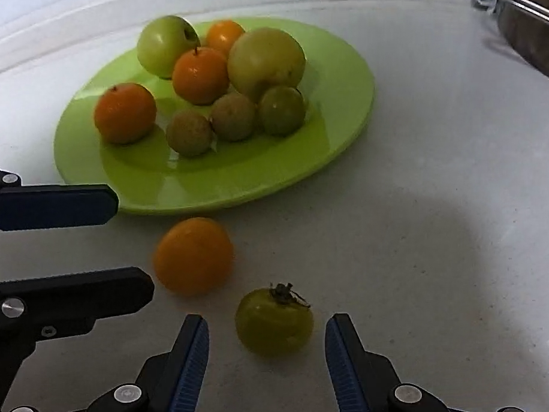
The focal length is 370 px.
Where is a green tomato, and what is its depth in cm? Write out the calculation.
Location: (273, 319)
Opposite edges: (237, 330), (311, 311)
Span in the image = √((311 - 237)² + (330 - 311)²) = 76 px
Real span ≈ 2.9 cm
Distance = focal length × real span / span in the image = 370 × 2.9 / 76 = 14.1 cm
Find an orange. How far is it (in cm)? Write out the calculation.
Location: (193, 259)
Opposite edges: (176, 224), (209, 291)
Span in the image = √((209 - 176)² + (291 - 224)²) = 75 px
Real span ≈ 3.1 cm
Distance = focal length × real span / span in the image = 370 × 3.1 / 75 = 15.3 cm
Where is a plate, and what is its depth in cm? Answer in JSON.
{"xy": [153, 181], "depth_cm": 19.2}
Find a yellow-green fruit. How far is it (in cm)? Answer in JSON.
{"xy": [266, 56], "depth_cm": 20.4}
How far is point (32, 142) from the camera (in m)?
0.258
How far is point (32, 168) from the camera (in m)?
0.236
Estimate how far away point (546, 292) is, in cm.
14.3
